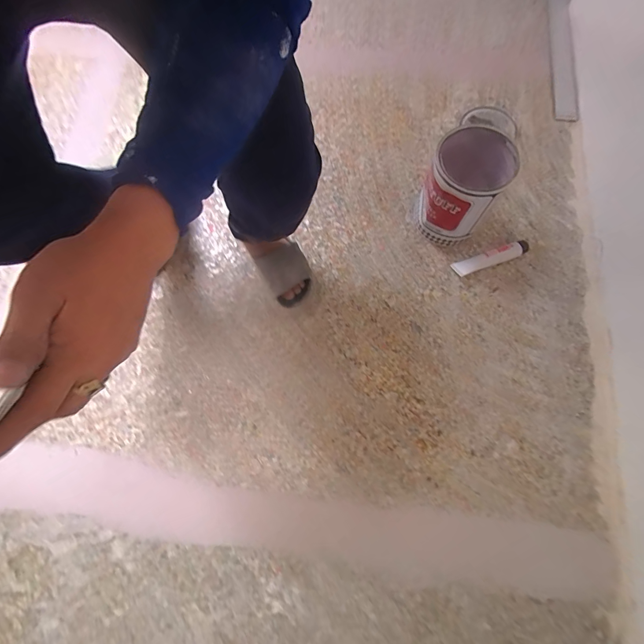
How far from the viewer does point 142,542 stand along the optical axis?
655 millimetres

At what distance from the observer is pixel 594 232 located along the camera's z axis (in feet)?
2.587

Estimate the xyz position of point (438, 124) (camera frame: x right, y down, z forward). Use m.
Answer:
(0.321, -0.542, 0.906)

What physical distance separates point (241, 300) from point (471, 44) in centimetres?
104.2

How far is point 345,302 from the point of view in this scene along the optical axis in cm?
77.9

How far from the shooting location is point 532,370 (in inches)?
28.51

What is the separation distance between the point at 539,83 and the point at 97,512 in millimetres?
1510

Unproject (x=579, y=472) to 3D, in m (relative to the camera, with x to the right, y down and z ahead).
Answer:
(0.521, 0.306, 0.668)

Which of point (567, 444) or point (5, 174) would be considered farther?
point (567, 444)

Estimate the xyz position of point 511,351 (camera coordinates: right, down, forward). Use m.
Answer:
(0.423, 0.065, 0.737)

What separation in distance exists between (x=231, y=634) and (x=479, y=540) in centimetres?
50.0

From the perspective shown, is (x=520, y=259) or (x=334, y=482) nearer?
(x=334, y=482)

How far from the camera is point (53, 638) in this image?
61.9cm

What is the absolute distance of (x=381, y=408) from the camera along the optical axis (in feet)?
2.337

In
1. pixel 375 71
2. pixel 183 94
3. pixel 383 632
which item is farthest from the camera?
pixel 375 71

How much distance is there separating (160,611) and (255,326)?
22.57 inches

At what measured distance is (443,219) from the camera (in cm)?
72.0

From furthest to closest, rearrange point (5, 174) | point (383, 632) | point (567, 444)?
point (567, 444) → point (383, 632) → point (5, 174)

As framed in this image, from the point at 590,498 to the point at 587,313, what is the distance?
1.271 feet

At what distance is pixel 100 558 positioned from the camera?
2.137 ft

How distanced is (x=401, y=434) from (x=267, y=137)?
1.959ft

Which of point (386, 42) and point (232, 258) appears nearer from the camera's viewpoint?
point (232, 258)

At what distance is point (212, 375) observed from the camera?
73.6 cm
